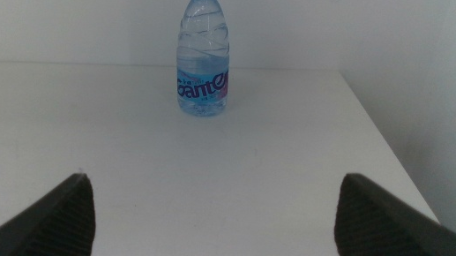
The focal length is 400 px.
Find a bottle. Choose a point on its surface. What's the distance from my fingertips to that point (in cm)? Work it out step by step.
Where the fingertips would meet: pixel (213, 206), depth ~ 11.9 cm
Bottle: pixel (204, 45), depth ~ 47.5 cm
Ahead = object depth - fingertip depth = 47.5 - 11.9 = 35.6 cm
Right of the fingertips ~ 1.1 cm
Down from the fingertips ~ -9.6 cm
Total distance = sqrt(ahead**2 + right**2 + down**2) = sqrt(35.6**2 + 1.1**2 + (-9.6)**2) = 36.9 cm
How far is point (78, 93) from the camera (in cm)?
56.3
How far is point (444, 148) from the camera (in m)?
0.586
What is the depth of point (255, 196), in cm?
38.3
